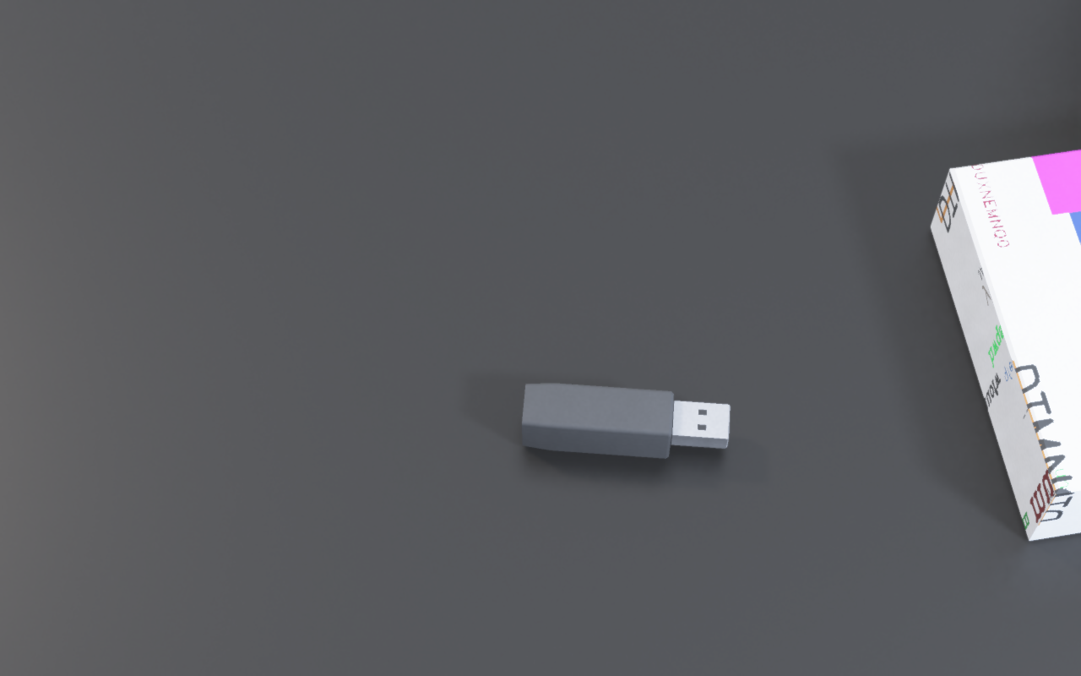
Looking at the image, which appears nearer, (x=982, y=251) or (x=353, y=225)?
(x=982, y=251)

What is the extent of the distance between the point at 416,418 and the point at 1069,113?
17.1cm

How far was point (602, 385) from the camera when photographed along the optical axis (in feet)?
1.366

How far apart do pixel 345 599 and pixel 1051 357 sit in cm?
15.2

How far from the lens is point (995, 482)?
405mm

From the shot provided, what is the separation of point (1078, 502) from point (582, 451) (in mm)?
102

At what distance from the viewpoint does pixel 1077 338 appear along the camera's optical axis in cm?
39.3

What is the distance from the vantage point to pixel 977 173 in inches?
16.23

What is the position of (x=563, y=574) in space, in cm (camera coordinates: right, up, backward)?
(0.5, -4.9, -39.5)

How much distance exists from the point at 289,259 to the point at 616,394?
84mm

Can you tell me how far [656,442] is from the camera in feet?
1.313

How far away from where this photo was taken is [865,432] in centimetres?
41.1

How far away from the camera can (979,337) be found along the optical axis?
411 millimetres

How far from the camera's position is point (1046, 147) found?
446mm

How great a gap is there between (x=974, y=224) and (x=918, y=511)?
0.062 meters

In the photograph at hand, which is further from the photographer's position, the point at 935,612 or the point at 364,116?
the point at 364,116

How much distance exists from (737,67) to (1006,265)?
90mm

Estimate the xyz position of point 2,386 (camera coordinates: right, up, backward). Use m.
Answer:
(-0.117, -0.011, -0.417)

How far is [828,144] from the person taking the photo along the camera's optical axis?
44.6 centimetres

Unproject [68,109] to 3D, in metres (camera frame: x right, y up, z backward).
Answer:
(-0.111, 0.054, -0.452)
